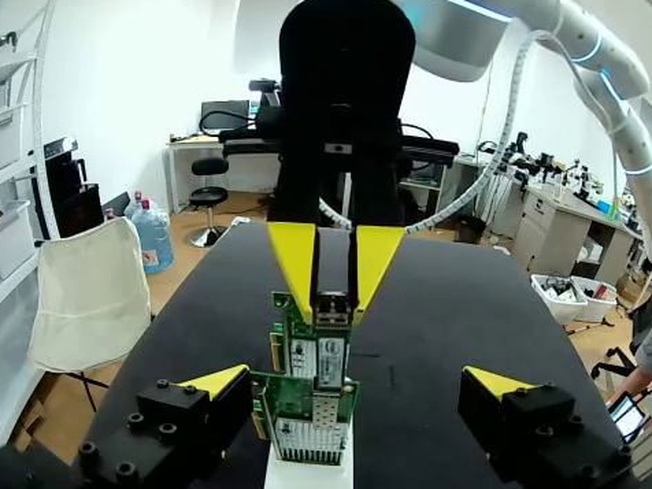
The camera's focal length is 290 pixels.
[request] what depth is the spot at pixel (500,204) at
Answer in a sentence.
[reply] The spot at pixel (500,204) appears at a camera distance of 86.5 inches.
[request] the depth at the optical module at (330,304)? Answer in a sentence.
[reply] Seen from the camera, the optical module at (330,304) lies at a depth of 4.8 inches.
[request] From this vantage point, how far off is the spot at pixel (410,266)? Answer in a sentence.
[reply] In this image, the depth of the spot at pixel (410,266) is roughly 21.7 inches.
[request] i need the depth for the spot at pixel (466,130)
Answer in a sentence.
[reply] Seen from the camera, the spot at pixel (466,130) lies at a depth of 99.2 inches.
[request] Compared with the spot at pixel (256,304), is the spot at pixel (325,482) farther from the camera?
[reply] No.
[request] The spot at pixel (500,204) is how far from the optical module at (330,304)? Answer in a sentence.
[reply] The real-world distance between the optical module at (330,304) and the spot at pixel (500,204) is approximately 102.6 inches.
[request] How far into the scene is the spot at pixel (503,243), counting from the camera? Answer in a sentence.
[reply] From where the picture was taken, the spot at pixel (503,243) is about 90.4 inches away.
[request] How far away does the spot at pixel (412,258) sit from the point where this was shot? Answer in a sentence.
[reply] The camera sees the spot at pixel (412,258) at a depth of 22.8 inches.
